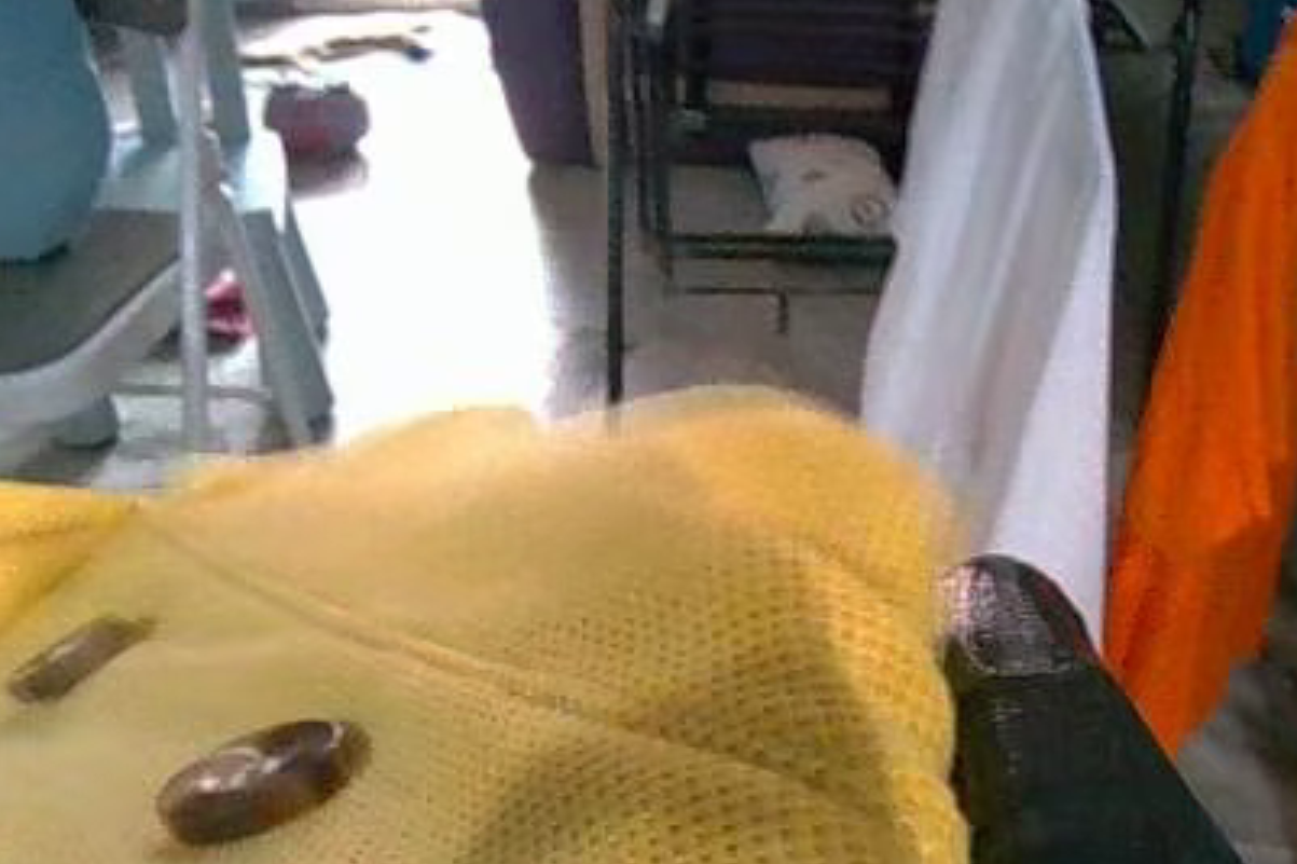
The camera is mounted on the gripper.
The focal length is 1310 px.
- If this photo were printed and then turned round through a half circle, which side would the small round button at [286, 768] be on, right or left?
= right
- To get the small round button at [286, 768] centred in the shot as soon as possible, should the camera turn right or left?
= left
